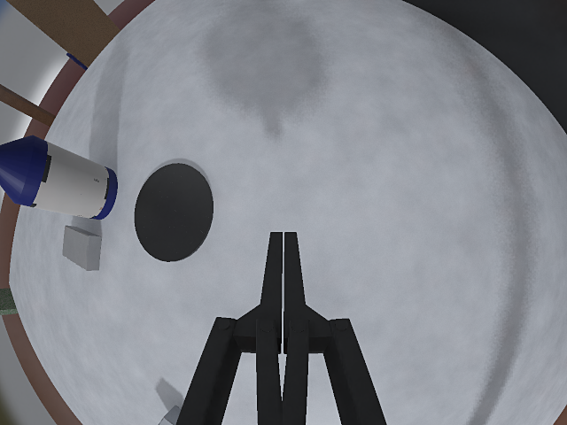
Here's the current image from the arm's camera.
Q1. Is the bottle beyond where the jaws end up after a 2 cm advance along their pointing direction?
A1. yes

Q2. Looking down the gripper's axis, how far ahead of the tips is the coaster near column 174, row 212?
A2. 7.4 cm

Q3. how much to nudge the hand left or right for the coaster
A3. 10.7 cm to the left

